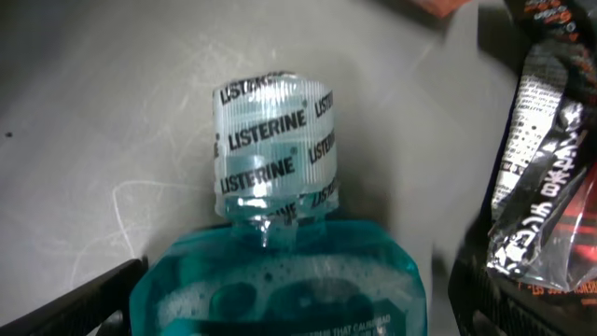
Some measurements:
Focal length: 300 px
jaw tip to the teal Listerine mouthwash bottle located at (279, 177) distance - 1.5 inches
